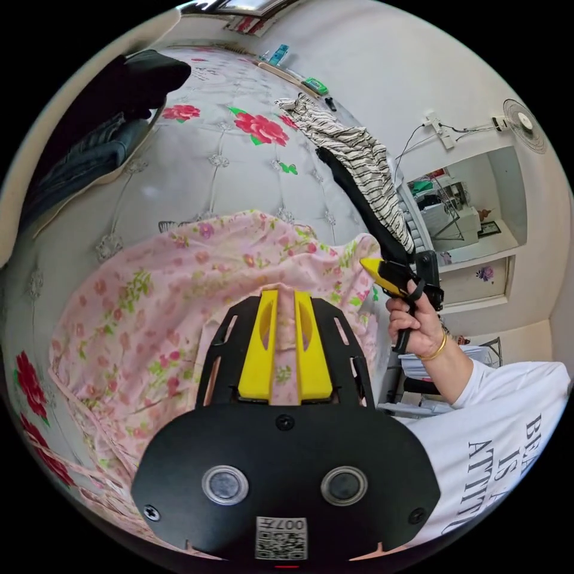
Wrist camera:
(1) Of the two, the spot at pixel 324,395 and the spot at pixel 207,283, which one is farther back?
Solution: spot at pixel 207,283
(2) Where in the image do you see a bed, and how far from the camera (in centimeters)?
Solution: 197,167, 16.8 centimetres
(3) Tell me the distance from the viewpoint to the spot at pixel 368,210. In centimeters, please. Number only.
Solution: 38.5
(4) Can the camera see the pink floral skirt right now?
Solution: Yes
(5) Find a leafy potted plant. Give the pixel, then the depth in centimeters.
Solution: Leafy potted plant not found
